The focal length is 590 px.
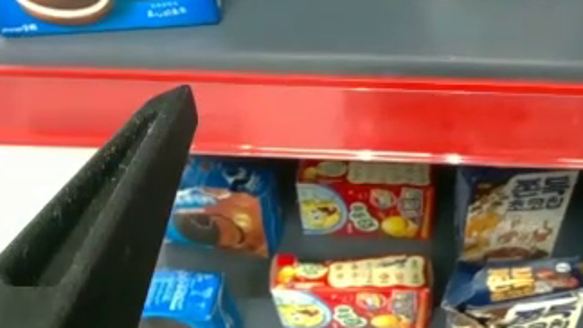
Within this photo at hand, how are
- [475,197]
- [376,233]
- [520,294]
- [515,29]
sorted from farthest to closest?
[376,233], [475,197], [520,294], [515,29]

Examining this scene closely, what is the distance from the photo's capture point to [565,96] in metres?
0.26

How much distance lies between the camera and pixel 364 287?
0.57 meters

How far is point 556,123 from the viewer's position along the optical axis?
262 mm

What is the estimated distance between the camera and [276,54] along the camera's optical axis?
0.28 metres

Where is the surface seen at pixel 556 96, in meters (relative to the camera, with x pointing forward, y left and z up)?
(0.256, -0.124, 0.032)

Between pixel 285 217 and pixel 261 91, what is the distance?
1.459ft

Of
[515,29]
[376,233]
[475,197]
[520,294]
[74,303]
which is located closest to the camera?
[74,303]

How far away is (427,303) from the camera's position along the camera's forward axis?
22.45 inches

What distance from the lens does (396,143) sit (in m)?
0.28

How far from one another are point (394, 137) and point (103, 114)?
5.78 inches

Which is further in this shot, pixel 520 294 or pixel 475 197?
pixel 475 197

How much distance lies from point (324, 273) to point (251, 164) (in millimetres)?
156

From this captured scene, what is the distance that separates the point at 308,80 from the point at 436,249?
1.440ft

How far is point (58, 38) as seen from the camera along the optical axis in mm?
311

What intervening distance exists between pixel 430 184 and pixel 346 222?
0.371ft

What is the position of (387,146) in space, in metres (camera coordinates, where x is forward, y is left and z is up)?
(0.285, -0.049, 0.009)

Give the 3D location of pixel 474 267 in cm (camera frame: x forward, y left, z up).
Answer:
(47.7, -15.5, -8.7)

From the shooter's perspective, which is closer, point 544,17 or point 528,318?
point 544,17

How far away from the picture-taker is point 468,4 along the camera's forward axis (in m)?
0.30

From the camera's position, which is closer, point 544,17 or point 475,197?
point 544,17

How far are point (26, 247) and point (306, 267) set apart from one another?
50.6cm

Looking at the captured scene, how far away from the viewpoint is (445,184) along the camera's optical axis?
692 mm
